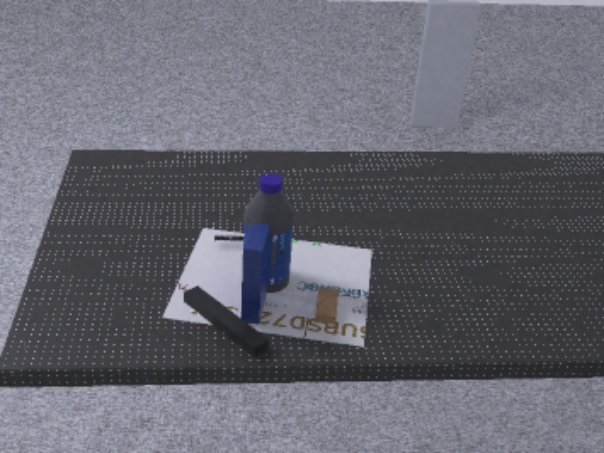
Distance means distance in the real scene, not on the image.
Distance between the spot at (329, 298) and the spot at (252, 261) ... 139 millimeters
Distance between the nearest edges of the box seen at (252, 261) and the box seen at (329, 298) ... 70 millimeters
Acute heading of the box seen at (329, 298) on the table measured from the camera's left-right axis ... 85 deg
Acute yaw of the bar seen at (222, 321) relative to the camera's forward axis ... 47 deg
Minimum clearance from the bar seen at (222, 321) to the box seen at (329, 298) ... 81 millimeters
